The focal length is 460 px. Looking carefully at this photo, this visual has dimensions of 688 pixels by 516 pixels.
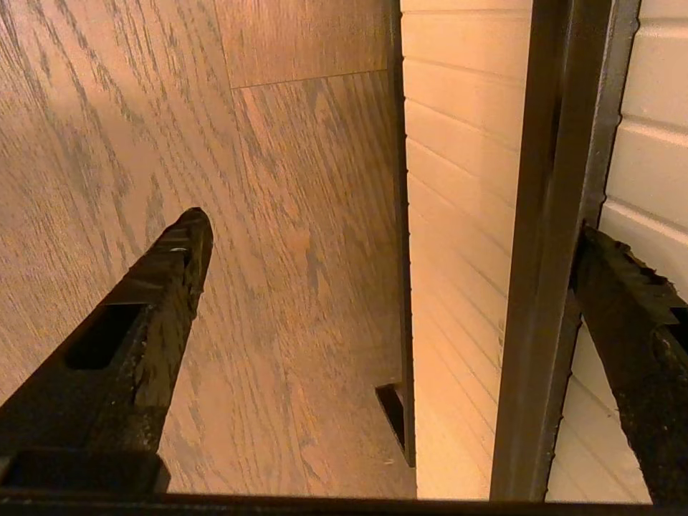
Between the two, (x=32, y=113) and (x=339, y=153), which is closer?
(x=32, y=113)

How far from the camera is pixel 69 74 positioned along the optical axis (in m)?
0.302

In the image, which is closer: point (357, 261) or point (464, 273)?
point (464, 273)

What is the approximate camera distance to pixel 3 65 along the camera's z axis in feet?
0.952

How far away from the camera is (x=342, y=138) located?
1.223 feet

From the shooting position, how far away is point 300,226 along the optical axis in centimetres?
39.8

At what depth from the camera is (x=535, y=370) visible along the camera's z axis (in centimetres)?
15.4

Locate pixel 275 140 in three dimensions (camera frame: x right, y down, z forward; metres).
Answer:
(-0.053, -0.091, 0.358)

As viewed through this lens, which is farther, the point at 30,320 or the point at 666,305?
the point at 30,320

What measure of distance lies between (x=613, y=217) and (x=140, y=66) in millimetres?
305

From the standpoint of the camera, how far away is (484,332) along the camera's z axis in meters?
0.221

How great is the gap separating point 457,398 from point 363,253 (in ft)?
0.601

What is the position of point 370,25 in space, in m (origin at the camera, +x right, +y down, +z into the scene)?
(0.020, -0.172, 0.340)

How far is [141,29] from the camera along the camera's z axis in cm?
30.1

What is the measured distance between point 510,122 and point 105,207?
0.981 ft

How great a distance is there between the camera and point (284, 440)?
0.508 metres

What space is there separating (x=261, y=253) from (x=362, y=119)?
0.459ft

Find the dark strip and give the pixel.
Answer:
(551,216)
